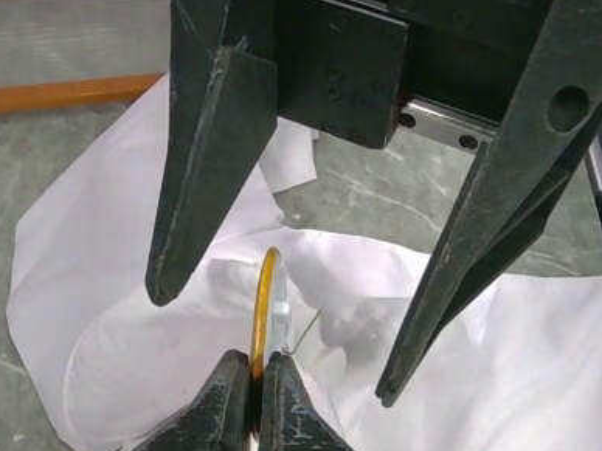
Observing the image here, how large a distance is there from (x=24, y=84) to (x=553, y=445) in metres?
0.469

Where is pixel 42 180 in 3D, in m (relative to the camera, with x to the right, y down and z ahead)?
(-0.185, -0.031, 0.479)

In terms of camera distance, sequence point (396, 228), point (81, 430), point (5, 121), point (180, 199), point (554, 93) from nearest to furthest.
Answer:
point (554, 93) < point (180, 199) < point (81, 430) < point (396, 228) < point (5, 121)

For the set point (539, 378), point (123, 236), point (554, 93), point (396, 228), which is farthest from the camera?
point (396, 228)

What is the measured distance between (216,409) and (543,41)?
0.097 m

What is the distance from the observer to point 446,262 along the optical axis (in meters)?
0.153

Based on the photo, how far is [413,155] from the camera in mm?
511

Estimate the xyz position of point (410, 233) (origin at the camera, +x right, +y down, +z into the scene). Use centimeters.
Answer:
(7.4, 0.6, 46.1)

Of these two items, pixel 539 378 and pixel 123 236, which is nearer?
pixel 539 378

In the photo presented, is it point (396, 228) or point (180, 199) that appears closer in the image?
point (180, 199)

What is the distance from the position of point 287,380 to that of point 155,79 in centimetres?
45.1

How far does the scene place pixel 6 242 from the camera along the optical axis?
0.439 metres

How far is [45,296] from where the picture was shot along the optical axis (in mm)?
400

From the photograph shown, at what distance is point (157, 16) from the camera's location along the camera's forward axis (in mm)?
615

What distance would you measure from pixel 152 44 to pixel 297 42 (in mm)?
427

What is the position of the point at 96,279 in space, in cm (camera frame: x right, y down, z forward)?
(-12.3, 3.3, 40.1)

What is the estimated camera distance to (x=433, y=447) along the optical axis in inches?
13.38

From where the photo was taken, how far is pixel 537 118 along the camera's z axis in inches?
5.66

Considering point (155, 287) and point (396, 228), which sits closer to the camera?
point (155, 287)

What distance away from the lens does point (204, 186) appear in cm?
17.4

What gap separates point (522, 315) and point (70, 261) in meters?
0.281

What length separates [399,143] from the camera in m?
0.521
